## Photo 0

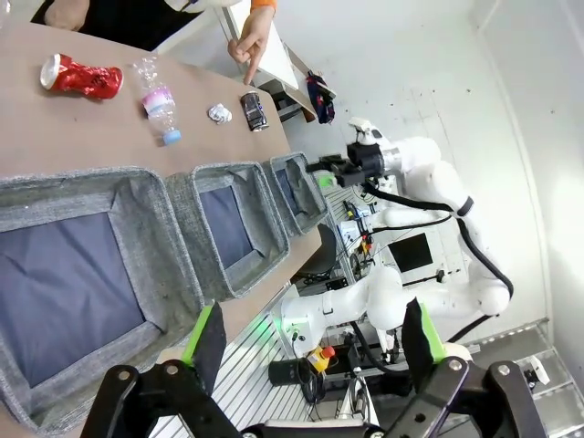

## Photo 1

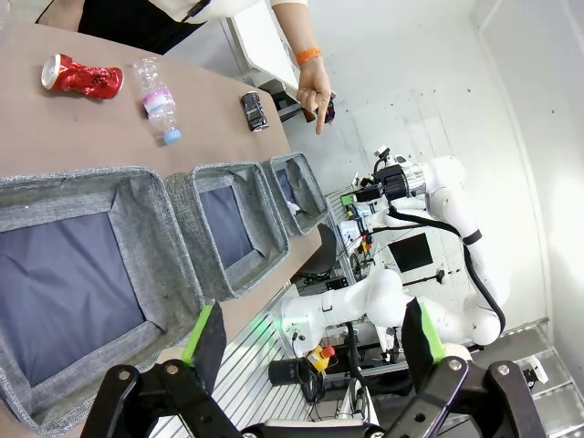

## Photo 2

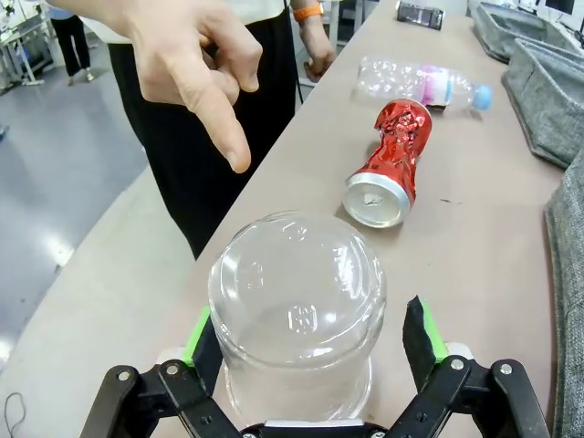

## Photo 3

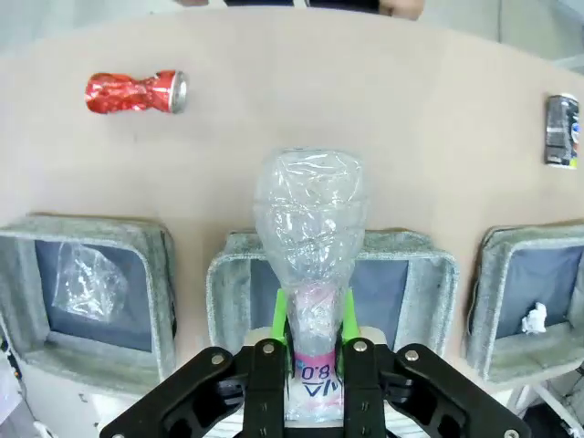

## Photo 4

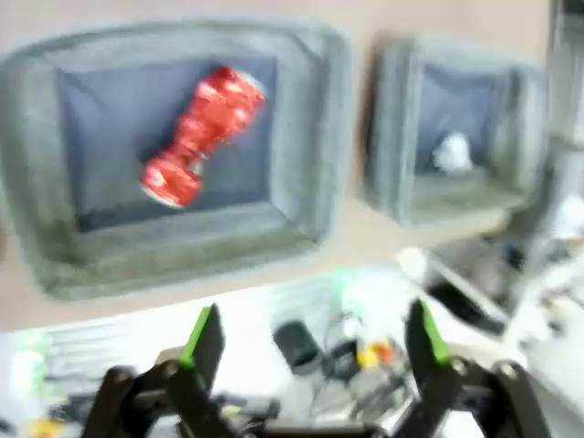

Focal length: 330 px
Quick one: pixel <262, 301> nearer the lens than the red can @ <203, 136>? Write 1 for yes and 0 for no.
0

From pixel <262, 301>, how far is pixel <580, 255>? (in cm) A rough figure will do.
208 centimetres

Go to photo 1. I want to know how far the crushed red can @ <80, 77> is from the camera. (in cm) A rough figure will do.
35 centimetres

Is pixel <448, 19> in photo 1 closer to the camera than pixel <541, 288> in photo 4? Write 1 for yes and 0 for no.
0

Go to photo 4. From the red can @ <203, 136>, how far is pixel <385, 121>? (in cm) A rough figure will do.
19 centimetres

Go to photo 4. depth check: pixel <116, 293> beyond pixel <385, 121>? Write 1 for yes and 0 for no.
0

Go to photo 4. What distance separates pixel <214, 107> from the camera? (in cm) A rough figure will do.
25 centimetres

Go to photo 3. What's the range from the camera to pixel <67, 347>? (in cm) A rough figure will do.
43 centimetres

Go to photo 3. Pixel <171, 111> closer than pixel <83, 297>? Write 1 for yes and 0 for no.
1

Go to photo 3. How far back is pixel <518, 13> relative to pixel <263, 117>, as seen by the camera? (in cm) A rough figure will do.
75 centimetres

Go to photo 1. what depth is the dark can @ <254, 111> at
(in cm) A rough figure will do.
91 centimetres

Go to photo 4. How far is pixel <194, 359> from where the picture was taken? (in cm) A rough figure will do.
10 centimetres

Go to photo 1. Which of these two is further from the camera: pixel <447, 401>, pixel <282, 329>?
Pixel <282, 329>

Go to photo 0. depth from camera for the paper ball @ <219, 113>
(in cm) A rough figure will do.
74 centimetres

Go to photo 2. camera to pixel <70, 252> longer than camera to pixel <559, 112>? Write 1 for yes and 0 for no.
1

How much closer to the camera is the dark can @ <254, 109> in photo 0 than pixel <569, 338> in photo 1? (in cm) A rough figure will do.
177 centimetres

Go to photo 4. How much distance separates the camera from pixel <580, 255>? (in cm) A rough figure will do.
153 centimetres

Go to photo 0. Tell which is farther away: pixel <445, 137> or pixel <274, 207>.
Pixel <445, 137>

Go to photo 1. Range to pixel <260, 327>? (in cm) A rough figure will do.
95 centimetres

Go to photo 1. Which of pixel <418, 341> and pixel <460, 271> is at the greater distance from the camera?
Pixel <460, 271>

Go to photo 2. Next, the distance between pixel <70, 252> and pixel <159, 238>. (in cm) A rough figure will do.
52 centimetres

